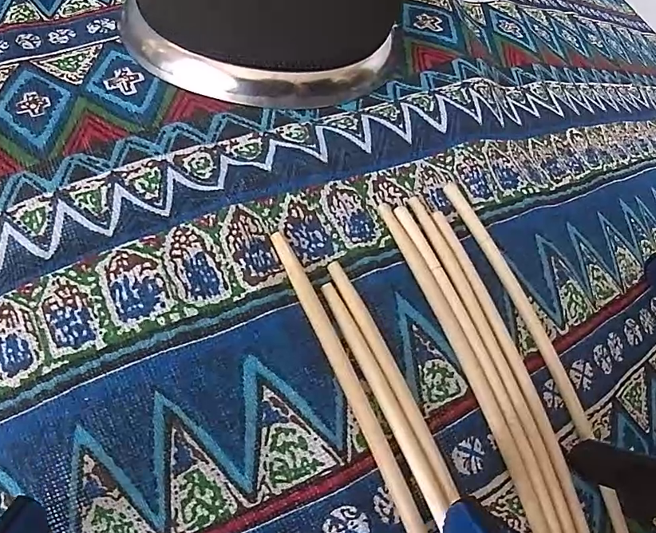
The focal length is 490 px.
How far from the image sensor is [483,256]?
6.62 inches

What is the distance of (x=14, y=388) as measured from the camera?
0.350 ft

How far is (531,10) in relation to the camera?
0.290 meters

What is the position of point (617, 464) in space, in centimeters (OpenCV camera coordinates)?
(9.4, 5.5, 12.7)

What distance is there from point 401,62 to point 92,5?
0.456 feet

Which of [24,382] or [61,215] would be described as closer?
[24,382]

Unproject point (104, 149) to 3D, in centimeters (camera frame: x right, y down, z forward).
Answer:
(-7.0, -4.1, 14.7)

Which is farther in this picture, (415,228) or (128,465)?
(415,228)

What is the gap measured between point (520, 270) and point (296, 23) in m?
0.114

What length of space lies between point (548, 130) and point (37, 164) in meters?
0.217

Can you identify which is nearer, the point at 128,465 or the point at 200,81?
the point at 128,465

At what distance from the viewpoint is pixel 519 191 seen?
7.43 inches

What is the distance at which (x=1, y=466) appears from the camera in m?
0.097

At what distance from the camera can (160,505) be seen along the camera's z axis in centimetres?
10.5

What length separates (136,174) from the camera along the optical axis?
14.5 cm

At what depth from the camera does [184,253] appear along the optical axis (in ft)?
0.445

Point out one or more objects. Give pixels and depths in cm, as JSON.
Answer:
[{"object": "patterned blue tablecloth", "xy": [5, 340], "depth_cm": 11.1}]

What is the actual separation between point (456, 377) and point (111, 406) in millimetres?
100
